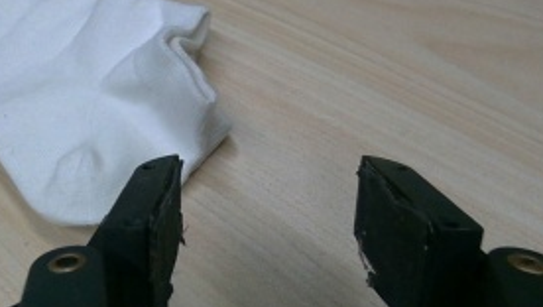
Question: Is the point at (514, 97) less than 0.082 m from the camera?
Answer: no

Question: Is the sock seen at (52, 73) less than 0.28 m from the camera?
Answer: yes

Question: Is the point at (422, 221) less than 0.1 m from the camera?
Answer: yes

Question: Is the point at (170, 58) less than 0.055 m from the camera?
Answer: no

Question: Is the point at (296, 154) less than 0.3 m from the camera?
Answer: yes

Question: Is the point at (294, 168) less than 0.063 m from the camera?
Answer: no

